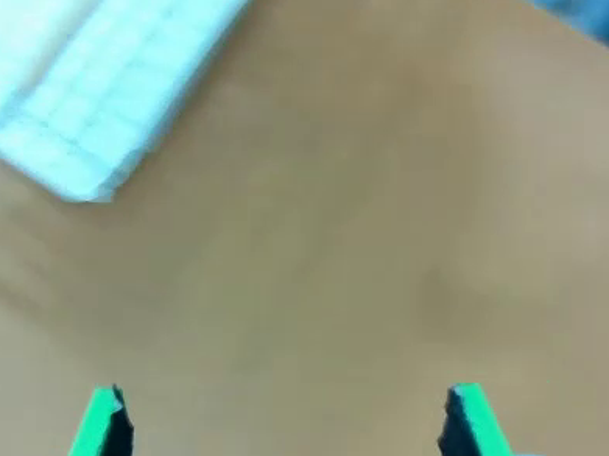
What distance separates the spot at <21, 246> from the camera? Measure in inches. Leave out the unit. 16.2
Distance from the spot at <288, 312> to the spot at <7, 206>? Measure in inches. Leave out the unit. 9.8
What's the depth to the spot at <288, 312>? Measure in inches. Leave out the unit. 15.0
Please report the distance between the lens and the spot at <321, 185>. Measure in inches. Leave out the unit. 15.7
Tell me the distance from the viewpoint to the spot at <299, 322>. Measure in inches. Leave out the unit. 14.9
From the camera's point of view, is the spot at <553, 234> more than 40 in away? No
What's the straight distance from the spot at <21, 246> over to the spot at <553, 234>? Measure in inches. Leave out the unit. 15.9
